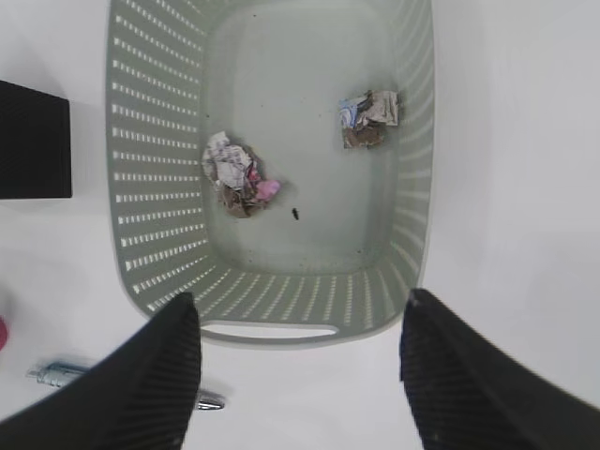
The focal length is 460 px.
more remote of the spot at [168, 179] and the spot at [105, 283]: the spot at [105, 283]
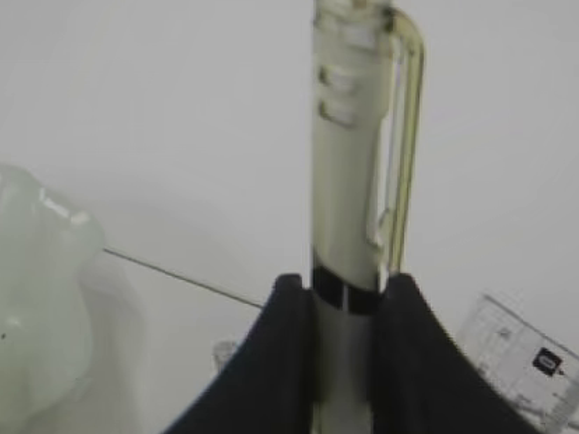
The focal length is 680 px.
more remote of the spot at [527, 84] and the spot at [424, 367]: the spot at [527, 84]
